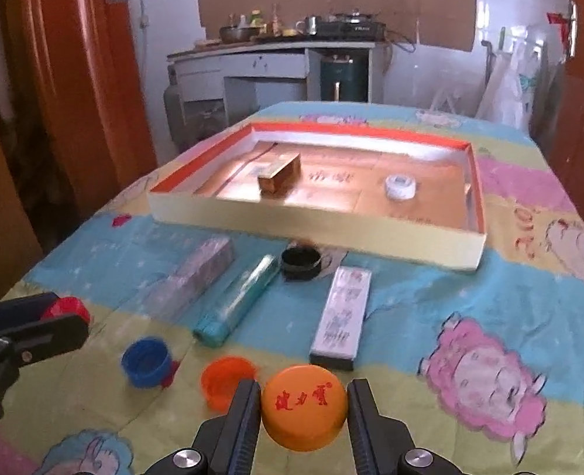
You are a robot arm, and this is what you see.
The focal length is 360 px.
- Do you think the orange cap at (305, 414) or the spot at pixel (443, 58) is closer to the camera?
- The orange cap at (305, 414) is closest.
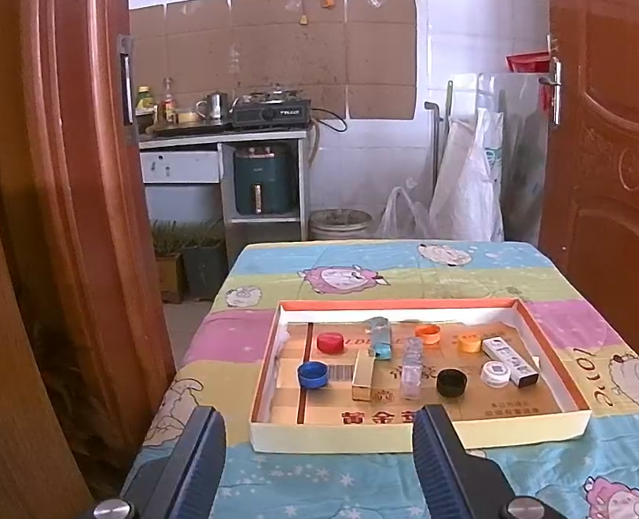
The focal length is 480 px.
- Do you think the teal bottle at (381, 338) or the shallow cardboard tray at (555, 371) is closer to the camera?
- The shallow cardboard tray is closest.
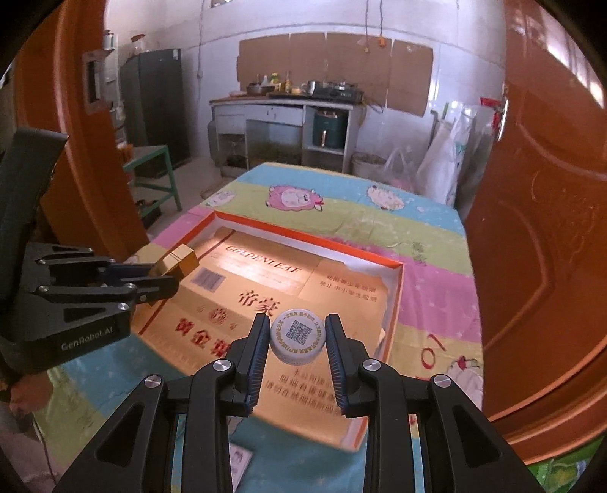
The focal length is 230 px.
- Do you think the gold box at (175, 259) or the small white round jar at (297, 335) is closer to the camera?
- The small white round jar is closest.
